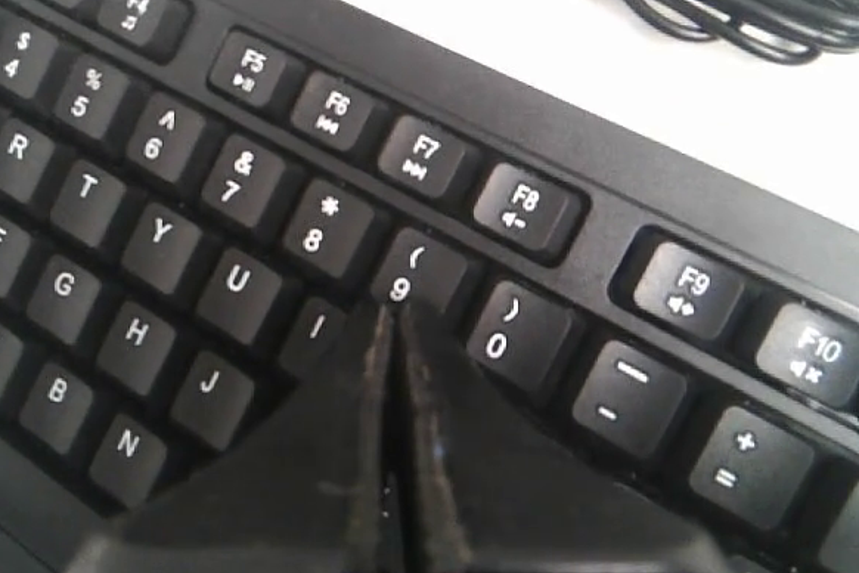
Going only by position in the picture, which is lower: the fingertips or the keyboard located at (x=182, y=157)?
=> the fingertips
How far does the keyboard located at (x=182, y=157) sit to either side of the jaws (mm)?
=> left 41 mm
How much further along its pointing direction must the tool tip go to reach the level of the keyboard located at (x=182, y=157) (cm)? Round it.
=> 3 cm
